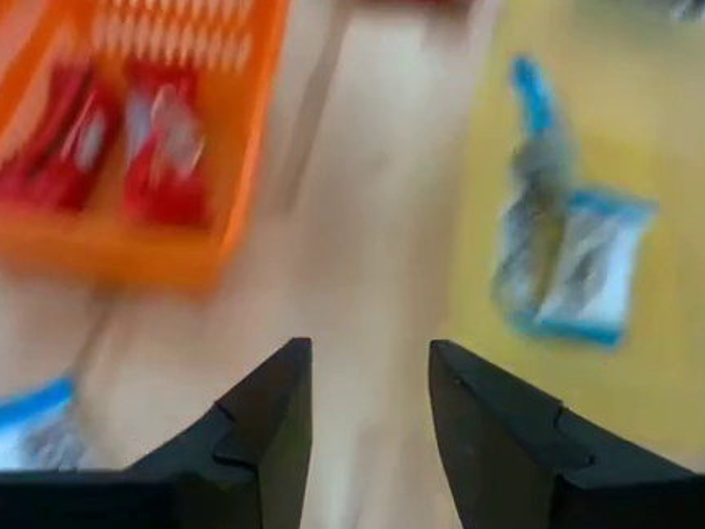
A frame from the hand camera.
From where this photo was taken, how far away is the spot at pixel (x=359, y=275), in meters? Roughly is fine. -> Somewhere near 0.22 meters.
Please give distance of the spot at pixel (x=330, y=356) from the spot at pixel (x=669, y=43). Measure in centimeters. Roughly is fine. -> It comes to 29 centimeters.
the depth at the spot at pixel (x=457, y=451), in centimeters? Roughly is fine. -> Its depth is about 9 centimeters.
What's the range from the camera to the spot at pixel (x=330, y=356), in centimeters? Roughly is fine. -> That's 20 centimeters.
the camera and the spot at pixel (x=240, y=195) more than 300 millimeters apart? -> no
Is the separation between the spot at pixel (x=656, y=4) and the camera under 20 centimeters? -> no
